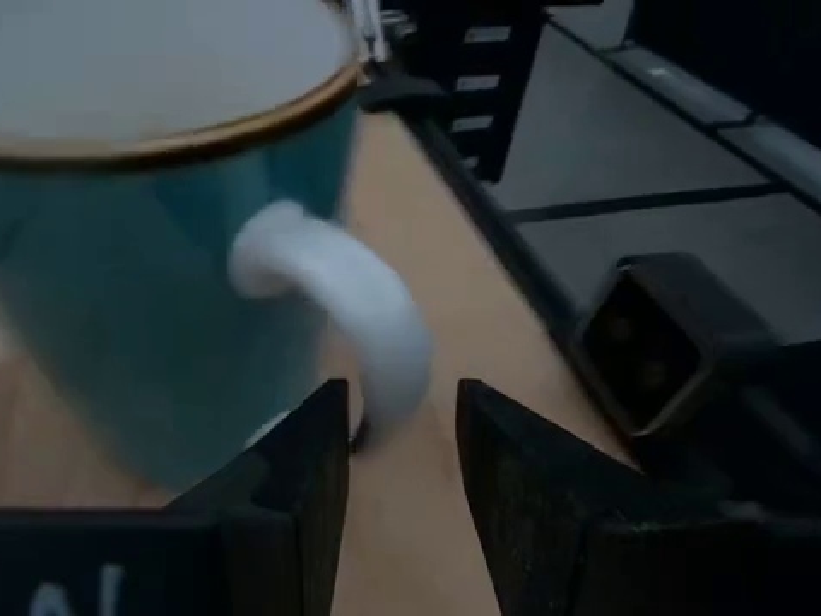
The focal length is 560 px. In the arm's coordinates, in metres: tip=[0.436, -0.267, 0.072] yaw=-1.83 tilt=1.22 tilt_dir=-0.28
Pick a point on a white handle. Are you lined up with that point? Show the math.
White handle: at (295, 250)
Going straight down, the gripper lands at: (379, 571)
Gap right in the image ≈ -0.023 m
Gap up in the image ≈ 0.009 m
Image right, in the arm's axes = (cos(yaw), sin(yaw)) = (cos(-1.83), sin(-1.83)) = (-0.256, -0.967)
Image up, in the arm's axes = (-sin(yaw), cos(yaw)) = (0.967, -0.256)
Move = gap right × image right + gap up × image up = -0.023 × (-0.256, -0.967) + 0.009 × (0.967, -0.256) = (0.015, 0.020) m
Goal = tip + move = (0.436, -0.267) + (0.015, 0.020) = (0.451, -0.247) m
Distance to move = √(0.015² + 0.020²) = 0.025 m
Lined up (within 0.02 m)? 0.025 ≥ 0.02, so no
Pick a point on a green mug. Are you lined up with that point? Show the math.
Green mug: at (81, 159)
Going straight down, the gripper lands at: (379, 571)
Gap right in the image ≈ -0.056 m
Gap up in the image ≈ 0.008 m
Image right, in the arm's axes = (cos(yaw), sin(yaw)) = (cos(-1.83), sin(-1.83)) = (-0.256, -0.967)
Image up, in the arm's axes = (-sin(yaw), cos(yaw)) = (0.967, -0.256)
Move = gap right × image right + gap up × image up = -0.056 × (-0.256, -0.967) + 0.008 × (0.967, -0.256) = (0.022, 0.052) m
Goal = tip + move = (0.436, -0.267) + (0.022, 0.052) = (0.458, -0.215) m
Distance to move = √(0.022² + 0.052²) = 0.056 m
Lined up (within 0.02 m)? 0.056 ≥ 0.02, so no
